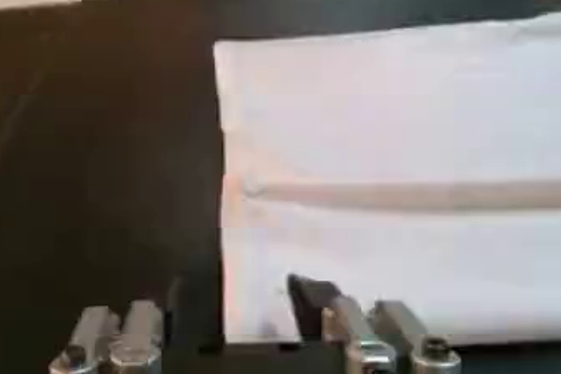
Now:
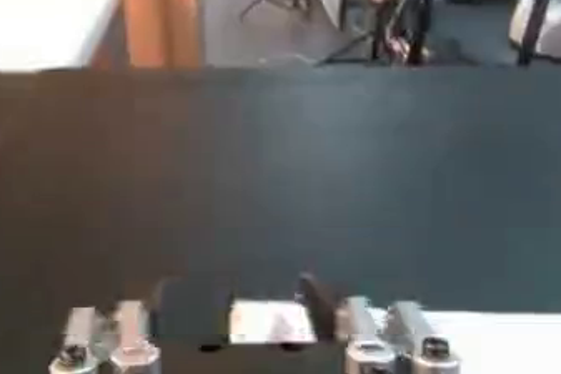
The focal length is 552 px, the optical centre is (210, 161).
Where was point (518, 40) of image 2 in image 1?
out of view
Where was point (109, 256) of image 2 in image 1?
[142, 97]
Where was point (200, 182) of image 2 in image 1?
[201, 56]
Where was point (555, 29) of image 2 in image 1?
out of view
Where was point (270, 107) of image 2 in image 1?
[252, 10]
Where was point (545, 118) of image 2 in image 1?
out of view
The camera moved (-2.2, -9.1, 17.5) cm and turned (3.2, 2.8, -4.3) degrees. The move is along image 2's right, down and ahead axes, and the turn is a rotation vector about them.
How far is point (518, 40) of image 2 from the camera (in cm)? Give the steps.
In image 1: out of view, so can't triangulate
Depth ~ 290.8 cm
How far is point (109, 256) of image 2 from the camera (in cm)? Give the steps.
In image 1: (142, 97)
Lens distortion: small
With the camera's turn undone = (142, 97) rotated by (-3.2, -2.8, 4.3) degrees = (119, 122)
Parallax in y = 122 - 256 = -134 px
Pixels from centre = 122 - 161 = -39 px
Depth = (focal length * move down - pixels from centre * move ahead) / parallax = (552 * (-9.1) - (-39) * 17.5) / (-134) = (-5023.2 - (-682.5)) / (-134) = -4340.7 / (-134) = 32.4 cm
